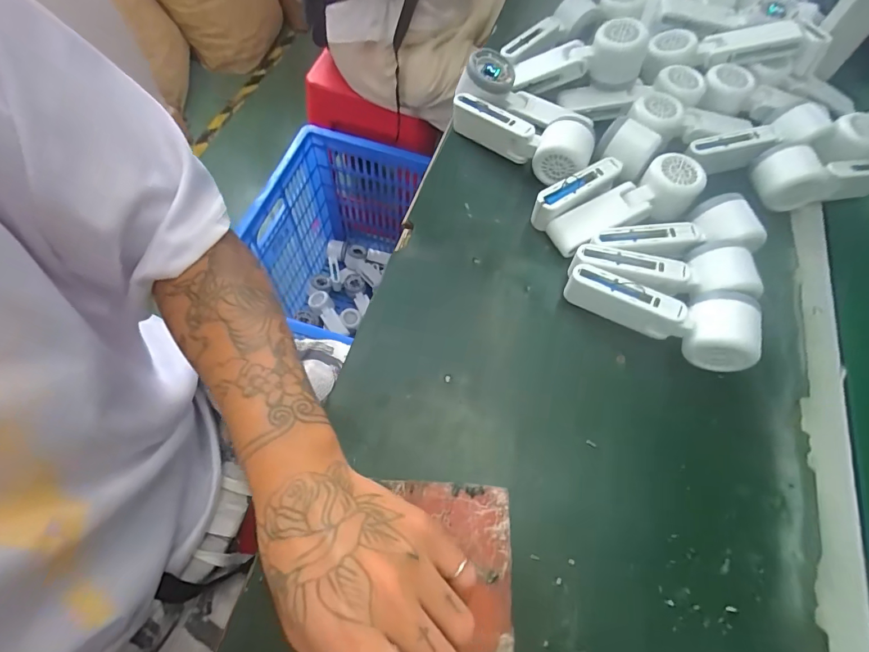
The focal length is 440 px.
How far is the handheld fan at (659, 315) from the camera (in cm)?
39.8
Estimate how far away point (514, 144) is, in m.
0.469
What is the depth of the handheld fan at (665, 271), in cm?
41.5
